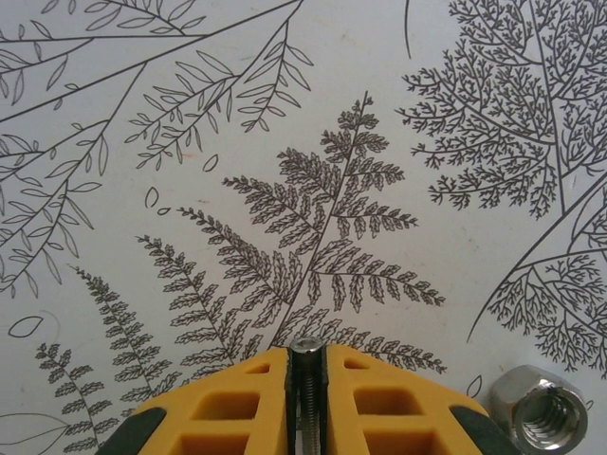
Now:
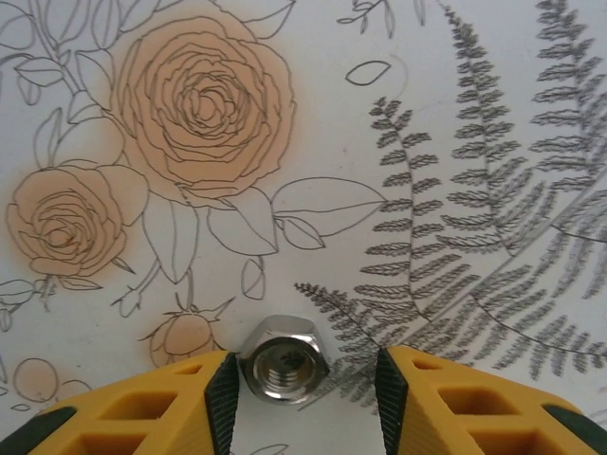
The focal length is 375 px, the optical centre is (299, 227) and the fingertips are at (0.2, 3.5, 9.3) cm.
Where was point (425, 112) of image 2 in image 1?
[82, 349]
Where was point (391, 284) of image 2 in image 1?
out of view
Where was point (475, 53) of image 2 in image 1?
[110, 297]
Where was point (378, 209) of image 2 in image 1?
[64, 434]
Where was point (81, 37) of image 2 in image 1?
out of view
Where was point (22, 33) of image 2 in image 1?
out of view
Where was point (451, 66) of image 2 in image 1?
[94, 310]
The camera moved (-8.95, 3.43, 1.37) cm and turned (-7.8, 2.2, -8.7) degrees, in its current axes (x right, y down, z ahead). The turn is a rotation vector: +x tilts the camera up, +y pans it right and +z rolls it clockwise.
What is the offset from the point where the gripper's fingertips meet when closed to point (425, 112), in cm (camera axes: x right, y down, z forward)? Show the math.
Same point in image 1: (82, 349)
Lens distortion: small
Without the rotation = (82, 349) rotated by (7.8, -2.2, 8.7) degrees = (57, 262)
Parallax in x = 57 - 425 = -368 px
Pixels from centre = 57 - 299 = -242 px
Depth = (focal length * move right - pixels from centre * move ahead) / parallax = (375 * (-8.95) - (-242) * 1.37) / (-368) = (-3356.25 - (-331.54)) / (-368) = -3024.71 / (-368) = 8.2 cm
Right of the camera = (x - centre x) * depth / focal length = (425 - 299) * 8.2 / 375 = 2.8 cm
Down from the camera = (y - centre y) * depth / focal length = (112 - 227) * 8.2 / 375 = -2.5 cm
Offset = (right, down, depth) - fingertips = (2.8, -2.5, 8.2) - (0.2, 3.5, 9.3) = (2.6, -6.0, -1.1) cm
Between the fingers? no
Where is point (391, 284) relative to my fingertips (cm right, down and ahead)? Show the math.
Same point in image 1: out of view, so can't triangulate
Estimated depth ≈ 9.0 cm
Right of the camera = (x - centre x) * depth / focal length = (391 - 299) * 9.0 / 375 = 2.2 cm
Down from the camera = (y - centre y) * depth / focal length = (284 - 227) * 9.0 / 375 = 1.4 cm
Offset = (right, down, depth) - fingertips = (2.2, 1.4, 9.0) - (0.2, 3.5, 9.3) = (2.0, -2.1, -0.3) cm
Between the fingers? no
